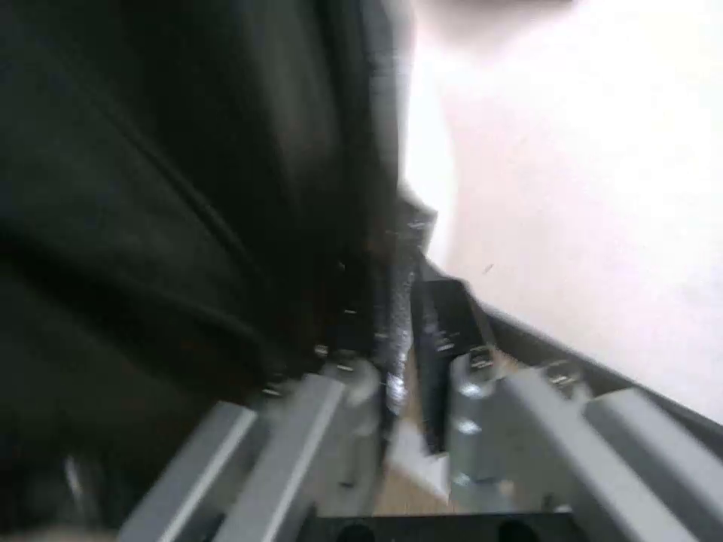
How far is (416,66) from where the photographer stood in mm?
432

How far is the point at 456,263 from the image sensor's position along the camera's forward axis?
1.813 feet

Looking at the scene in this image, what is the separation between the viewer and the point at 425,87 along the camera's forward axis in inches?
17.37

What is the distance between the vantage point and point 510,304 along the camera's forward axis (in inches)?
21.11

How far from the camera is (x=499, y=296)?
54.0cm

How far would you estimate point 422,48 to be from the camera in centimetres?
41.9

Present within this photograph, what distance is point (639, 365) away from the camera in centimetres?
47.7
